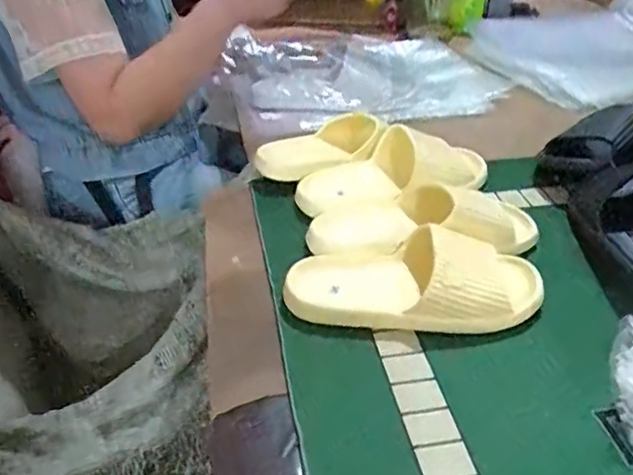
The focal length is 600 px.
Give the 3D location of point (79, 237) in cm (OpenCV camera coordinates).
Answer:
(-36.2, -0.1, 91.5)

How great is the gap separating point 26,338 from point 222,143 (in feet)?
1.538

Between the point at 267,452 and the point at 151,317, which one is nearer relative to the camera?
the point at 267,452

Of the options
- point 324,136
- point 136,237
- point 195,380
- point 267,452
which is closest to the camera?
point 267,452

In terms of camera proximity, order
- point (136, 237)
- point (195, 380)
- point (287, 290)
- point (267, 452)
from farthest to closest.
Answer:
point (136, 237) > point (195, 380) > point (287, 290) > point (267, 452)

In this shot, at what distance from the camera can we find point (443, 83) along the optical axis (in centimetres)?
109.9

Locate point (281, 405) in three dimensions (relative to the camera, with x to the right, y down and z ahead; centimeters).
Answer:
(-2.8, 13.6, 49.0)

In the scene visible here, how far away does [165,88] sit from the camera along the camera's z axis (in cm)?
93.4

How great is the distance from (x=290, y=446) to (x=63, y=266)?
593mm

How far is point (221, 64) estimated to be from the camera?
37.15 inches

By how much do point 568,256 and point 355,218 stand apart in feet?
0.797

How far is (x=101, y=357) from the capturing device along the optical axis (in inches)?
38.43

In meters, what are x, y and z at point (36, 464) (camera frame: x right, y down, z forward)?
(-0.293, 0.238, 0.627)

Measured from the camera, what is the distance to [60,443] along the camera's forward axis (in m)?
0.666

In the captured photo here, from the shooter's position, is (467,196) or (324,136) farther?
(324,136)

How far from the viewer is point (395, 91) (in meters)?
1.003

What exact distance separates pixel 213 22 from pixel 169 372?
477 mm

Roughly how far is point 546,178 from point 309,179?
0.308 m

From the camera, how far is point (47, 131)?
912mm

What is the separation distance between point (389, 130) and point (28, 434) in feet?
1.804

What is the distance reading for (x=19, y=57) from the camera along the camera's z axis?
34.15 inches

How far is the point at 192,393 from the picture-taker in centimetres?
73.9

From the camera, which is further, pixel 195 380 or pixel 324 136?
pixel 324 136
